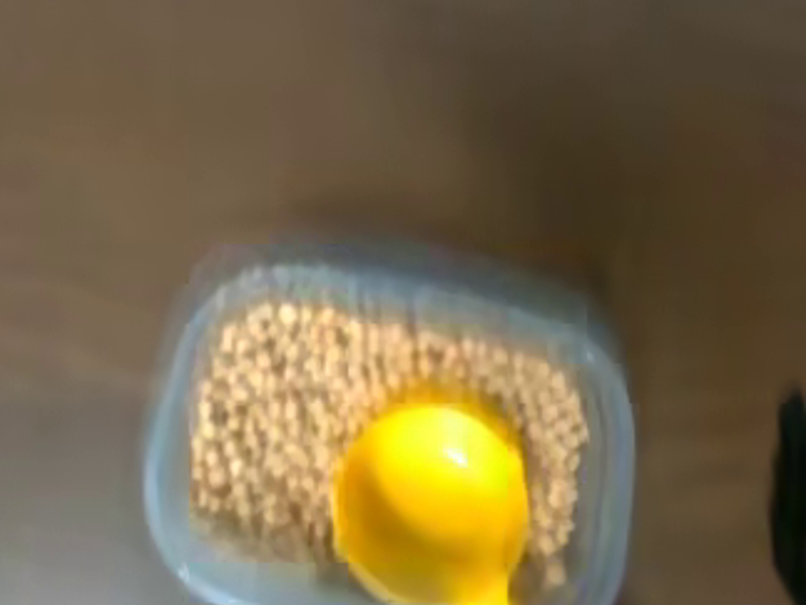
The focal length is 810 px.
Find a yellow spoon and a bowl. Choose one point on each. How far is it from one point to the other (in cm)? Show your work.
Yellow spoon: at (429, 486), depth ≈ 27.9 cm
Bowl: at (302, 603), depth ≈ 26.5 cm
Gap across the image ≈ 5.5 cm
Depth gap = 27.9 − 26.5 = 1.4 cm
Distance = √(gap across the image² + depth gap²) = √(5.5² + 1.4²) = 5.7 cm
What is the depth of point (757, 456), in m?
0.34
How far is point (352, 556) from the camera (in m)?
0.26
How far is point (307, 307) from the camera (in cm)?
30.0
